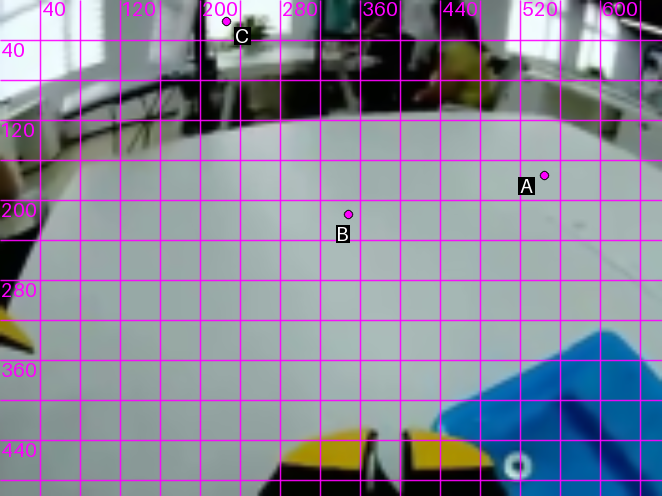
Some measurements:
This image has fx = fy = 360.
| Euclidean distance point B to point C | 406.3 centimetres |
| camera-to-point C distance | 333.7 centimetres |
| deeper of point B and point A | point A |
